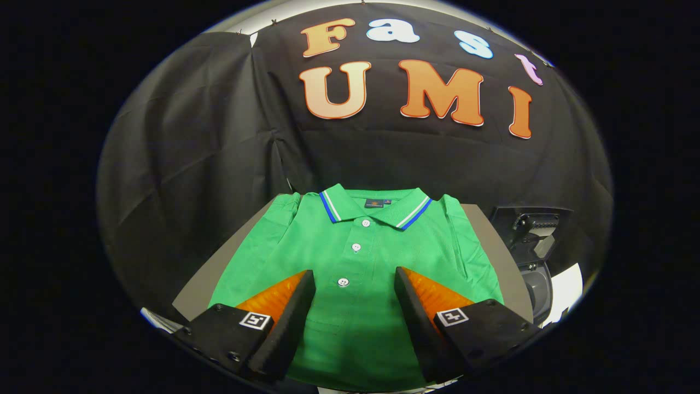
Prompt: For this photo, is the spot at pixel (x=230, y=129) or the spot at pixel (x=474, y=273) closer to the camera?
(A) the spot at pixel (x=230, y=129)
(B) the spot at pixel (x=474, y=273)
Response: B

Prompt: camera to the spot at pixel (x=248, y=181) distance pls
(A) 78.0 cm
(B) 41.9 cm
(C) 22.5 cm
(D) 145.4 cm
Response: A

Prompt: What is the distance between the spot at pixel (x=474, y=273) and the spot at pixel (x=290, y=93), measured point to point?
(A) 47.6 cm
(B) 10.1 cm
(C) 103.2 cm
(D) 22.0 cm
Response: C

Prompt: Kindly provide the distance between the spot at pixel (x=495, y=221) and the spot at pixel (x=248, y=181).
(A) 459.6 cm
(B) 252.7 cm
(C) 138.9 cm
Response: C

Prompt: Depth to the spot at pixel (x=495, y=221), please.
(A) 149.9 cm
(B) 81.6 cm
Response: B

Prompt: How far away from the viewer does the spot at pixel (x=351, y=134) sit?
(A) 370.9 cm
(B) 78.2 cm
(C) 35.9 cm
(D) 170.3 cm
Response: B

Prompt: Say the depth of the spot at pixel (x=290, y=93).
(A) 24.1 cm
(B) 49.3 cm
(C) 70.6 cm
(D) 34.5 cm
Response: C

